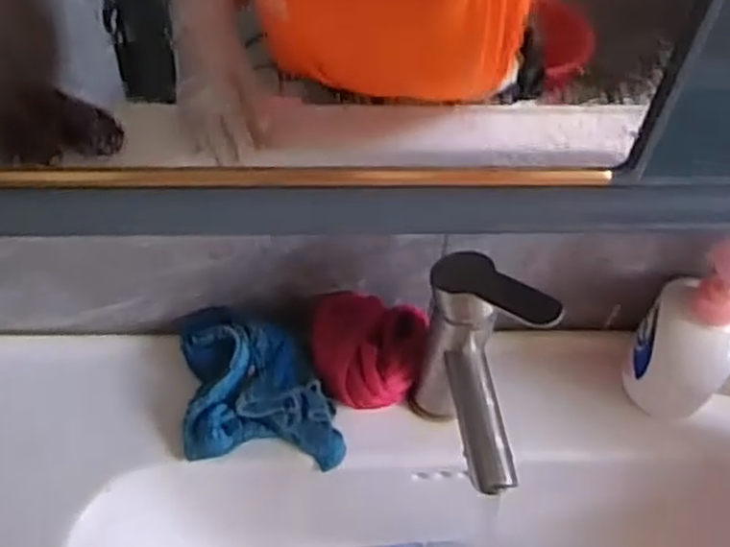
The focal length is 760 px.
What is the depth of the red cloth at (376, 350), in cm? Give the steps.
Edges: (310, 340), (426, 340)
Actual size ≈ 9.4 cm
Size in the image = 426 - 310 = 116 px
Distance = focal length · actual size / size in the image = 760 · 9.4 / 116 = 61.6 cm
